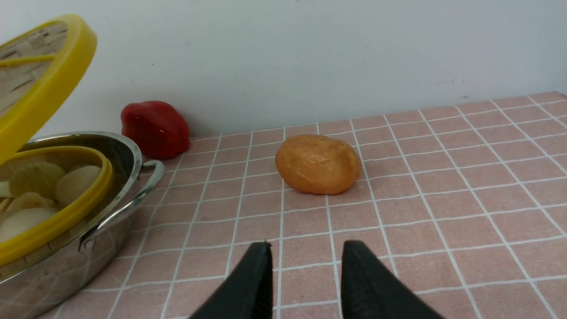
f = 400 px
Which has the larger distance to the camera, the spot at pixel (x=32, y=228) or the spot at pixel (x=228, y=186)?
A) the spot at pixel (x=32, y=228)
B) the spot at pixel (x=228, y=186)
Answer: B)
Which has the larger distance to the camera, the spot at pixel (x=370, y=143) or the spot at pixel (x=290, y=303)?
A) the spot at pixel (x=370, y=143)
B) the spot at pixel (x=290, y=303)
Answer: A)
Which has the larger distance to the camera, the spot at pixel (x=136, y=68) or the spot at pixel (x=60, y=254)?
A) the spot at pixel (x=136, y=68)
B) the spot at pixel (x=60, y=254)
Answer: A)
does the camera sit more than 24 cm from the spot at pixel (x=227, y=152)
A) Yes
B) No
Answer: A)
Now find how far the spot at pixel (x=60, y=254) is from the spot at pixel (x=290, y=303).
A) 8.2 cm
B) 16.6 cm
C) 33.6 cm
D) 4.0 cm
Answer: B)
